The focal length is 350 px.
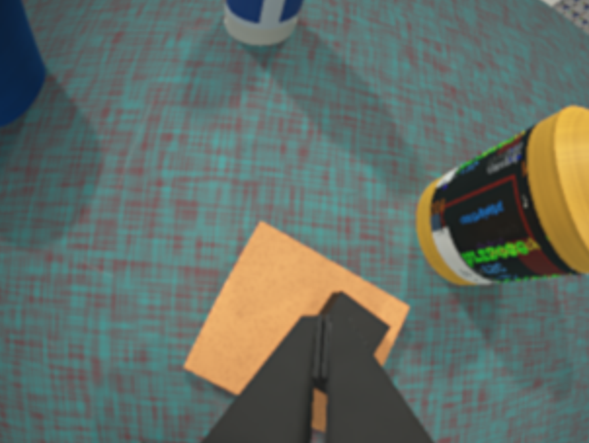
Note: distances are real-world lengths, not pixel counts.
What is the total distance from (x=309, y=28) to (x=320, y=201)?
4.78 inches

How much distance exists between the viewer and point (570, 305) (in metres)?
0.200

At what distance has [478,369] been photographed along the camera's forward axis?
17.4cm

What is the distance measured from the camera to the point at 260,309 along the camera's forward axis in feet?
0.460

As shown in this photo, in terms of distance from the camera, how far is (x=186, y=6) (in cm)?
19.5

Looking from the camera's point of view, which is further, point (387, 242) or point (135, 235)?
point (387, 242)

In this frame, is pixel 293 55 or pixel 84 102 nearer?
pixel 84 102

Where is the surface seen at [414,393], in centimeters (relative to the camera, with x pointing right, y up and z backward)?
(6.5, -9.4, -16.4)

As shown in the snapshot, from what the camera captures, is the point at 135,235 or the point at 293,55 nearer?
the point at 135,235

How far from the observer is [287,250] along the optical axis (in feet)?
0.485

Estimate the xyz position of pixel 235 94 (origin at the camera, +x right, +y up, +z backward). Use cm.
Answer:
(-3.5, 7.1, -18.5)

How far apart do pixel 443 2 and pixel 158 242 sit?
0.950 feet

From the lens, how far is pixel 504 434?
167 millimetres

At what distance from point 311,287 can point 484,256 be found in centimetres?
8.0

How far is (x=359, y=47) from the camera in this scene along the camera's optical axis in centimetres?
21.0

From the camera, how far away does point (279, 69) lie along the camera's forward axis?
0.637 feet

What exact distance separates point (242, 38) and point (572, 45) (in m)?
0.389

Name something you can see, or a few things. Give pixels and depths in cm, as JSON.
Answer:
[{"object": "bottle", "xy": [560, 200], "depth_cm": 9.1}, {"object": "box", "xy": [274, 305], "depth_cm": 14.2}]
